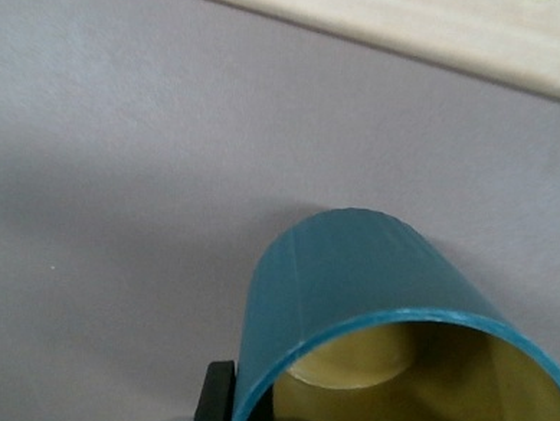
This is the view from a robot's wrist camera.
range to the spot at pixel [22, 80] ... 26.8 centimeters
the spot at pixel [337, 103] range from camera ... 24.5 centimeters
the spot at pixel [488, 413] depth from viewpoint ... 17.2 centimeters
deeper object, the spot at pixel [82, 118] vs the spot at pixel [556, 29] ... the spot at pixel [82, 118]
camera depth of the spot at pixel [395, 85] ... 24.1 centimeters
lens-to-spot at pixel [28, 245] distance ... 27.0 centimeters
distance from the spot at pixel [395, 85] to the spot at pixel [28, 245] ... 18.9 centimeters
